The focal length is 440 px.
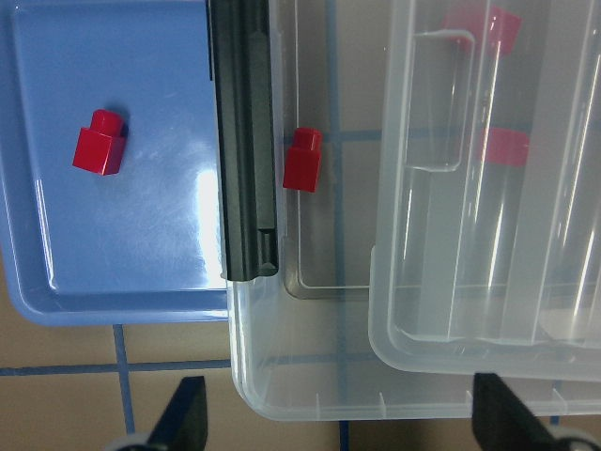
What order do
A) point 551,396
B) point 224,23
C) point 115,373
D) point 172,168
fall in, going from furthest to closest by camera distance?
point 115,373 > point 172,168 > point 551,396 > point 224,23

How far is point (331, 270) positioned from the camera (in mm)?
451

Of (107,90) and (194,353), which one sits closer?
(107,90)

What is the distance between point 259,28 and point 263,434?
423mm

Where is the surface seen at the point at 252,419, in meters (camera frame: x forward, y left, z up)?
(0.487, 0.062, -0.215)

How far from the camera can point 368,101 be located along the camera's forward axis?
0.42 meters

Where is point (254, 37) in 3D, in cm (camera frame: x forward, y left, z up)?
(24.8, 3.0, 10.7)

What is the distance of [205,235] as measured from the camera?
1.489 ft

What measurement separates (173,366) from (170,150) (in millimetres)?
233

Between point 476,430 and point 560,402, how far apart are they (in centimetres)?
20.4

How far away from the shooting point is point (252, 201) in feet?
0.86

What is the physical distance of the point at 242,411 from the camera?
484 millimetres

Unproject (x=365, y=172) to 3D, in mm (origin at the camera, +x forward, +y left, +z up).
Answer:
(432, -56, 53)

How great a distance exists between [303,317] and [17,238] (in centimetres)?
29.5

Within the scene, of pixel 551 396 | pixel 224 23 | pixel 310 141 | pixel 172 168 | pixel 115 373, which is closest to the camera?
pixel 224 23

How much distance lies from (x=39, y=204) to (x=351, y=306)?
0.34m

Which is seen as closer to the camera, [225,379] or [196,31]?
[196,31]

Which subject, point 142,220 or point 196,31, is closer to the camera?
point 196,31

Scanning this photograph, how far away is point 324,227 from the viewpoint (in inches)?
17.40

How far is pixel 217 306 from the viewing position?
44.3 centimetres

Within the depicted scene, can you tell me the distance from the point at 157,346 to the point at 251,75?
33.9cm

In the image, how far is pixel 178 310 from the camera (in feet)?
1.45

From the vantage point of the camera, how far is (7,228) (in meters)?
0.43
